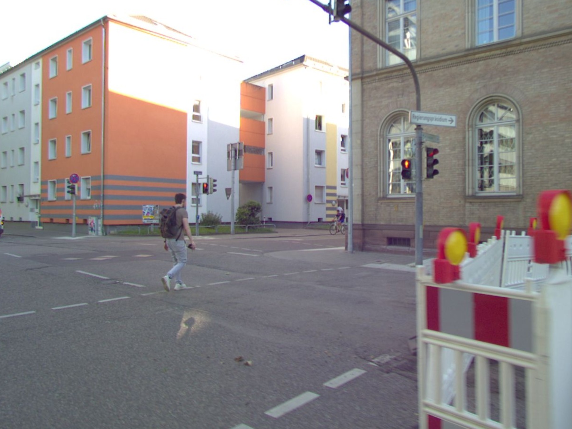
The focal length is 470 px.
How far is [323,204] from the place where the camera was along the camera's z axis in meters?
37.3

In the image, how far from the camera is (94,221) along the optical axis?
27926 millimetres

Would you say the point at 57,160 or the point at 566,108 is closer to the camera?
the point at 566,108

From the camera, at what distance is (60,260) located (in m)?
13.8

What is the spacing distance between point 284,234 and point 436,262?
18.8 m

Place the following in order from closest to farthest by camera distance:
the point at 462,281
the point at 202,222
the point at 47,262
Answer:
the point at 462,281, the point at 47,262, the point at 202,222

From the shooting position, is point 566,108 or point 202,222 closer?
point 566,108

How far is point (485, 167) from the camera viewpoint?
13.5 metres

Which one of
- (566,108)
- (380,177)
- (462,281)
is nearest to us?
(462,281)

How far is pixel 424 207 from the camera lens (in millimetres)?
14574

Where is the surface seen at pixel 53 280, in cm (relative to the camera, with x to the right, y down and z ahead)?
(-483, 132, 998)

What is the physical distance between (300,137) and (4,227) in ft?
65.8

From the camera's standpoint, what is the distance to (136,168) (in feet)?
93.7

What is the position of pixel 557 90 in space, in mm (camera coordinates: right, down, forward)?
(7085, -3138, 11960)

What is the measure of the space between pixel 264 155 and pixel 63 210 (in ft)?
51.1

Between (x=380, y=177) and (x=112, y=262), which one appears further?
(x=380, y=177)

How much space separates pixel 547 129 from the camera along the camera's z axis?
1215 cm

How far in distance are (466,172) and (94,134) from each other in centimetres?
2255

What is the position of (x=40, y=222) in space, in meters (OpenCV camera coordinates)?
(-17.22, 0.53, 33.70)

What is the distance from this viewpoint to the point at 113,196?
2749 cm

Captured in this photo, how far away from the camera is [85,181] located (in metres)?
29.7

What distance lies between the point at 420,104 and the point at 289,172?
22.3m

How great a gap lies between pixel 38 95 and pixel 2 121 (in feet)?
23.0
